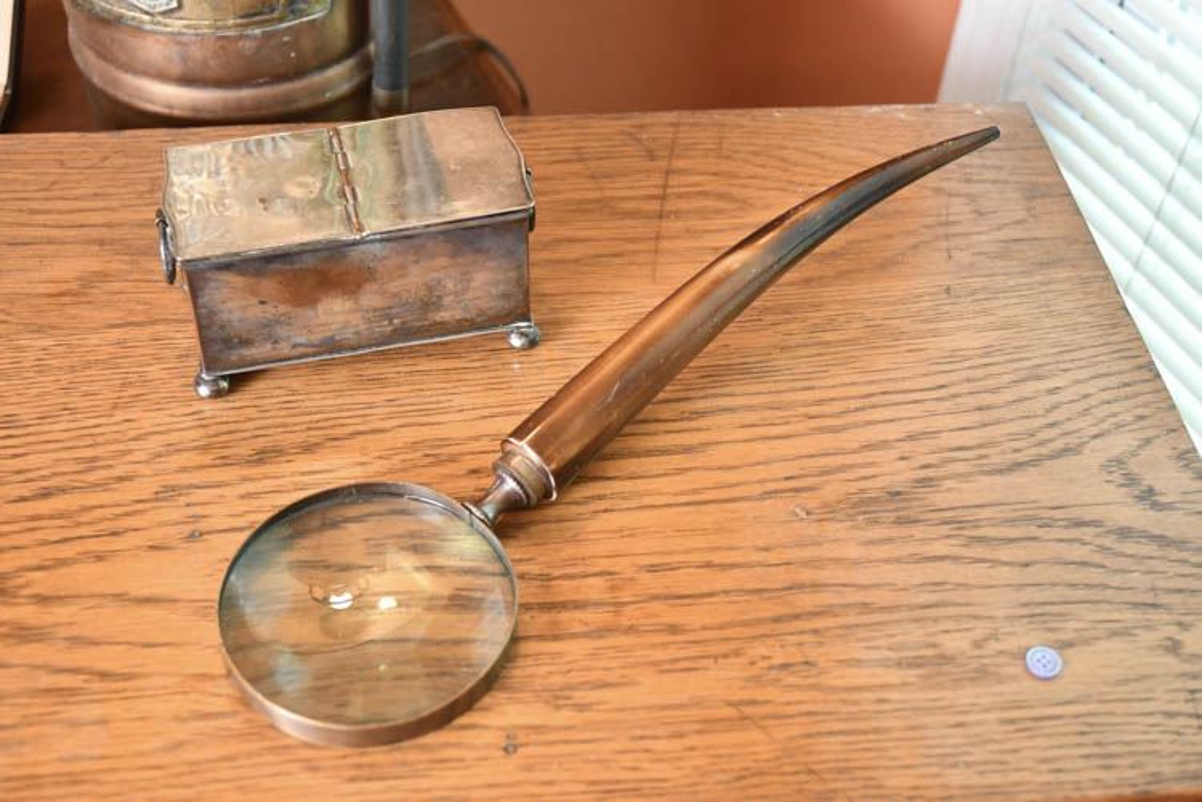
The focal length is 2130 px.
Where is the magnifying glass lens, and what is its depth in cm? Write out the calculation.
Pixel: (366, 608)
Edge pixels: (221, 624), (513, 592)
Size in the image = sqrt((513 - 221)^2 + (624 - 592)^2) = 294 px
Actual size ≈ 9.7 cm
Distance = focal length * actual size / size in the image = 2130 * 9.7 / 294 = 70.3 cm
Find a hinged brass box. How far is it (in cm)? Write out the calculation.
Pixel: (348, 241)
Edge pixels: (165, 263), (531, 215)
Size in the image = sqrt((531 - 165)^2 + (263 - 215)^2) = 369 px
Actual size ≈ 13.4 cm
Distance = focal length * actual size / size in the image = 2130 * 13.4 / 369 = 77.3 cm
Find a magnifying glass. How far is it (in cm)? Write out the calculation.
Pixel: (436, 558)
Edge pixels: (257, 706), (994, 129)
Size in the image = sqrt((994 - 257)^2 + (706 - 129)^2) = 936 px
Actual size ≈ 31.4 cm
Distance = focal length * actual size / size in the image = 2130 * 31.4 / 936 = 71.5 cm
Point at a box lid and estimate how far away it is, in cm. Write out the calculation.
Pixel: (340, 182)
Edge pixels: (164, 207), (520, 159)
Size in the image = sqrt((520 - 164)^2 + (207 - 159)^2) = 359 px
Actual size ≈ 13.0 cm
Distance = focal length * actual size / size in the image = 2130 * 13.0 / 359 = 77.1 cm
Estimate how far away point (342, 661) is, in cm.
69.0
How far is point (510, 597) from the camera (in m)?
0.71
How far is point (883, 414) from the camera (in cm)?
79.8
